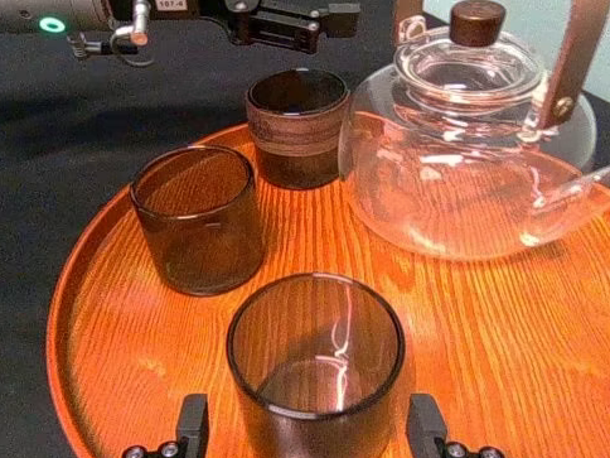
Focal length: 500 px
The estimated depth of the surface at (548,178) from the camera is 24.6 centimetres.
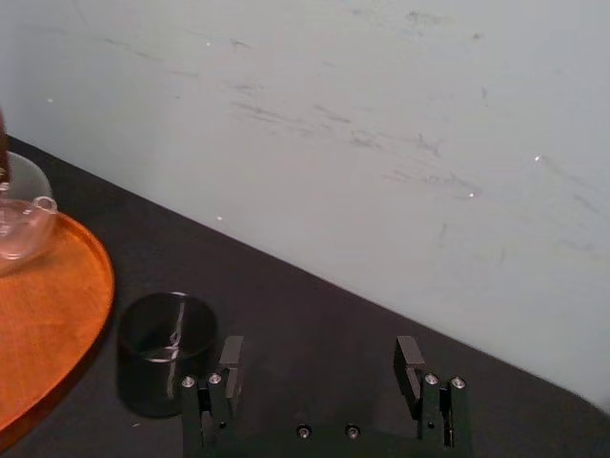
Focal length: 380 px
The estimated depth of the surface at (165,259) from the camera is 40.7 centimetres.
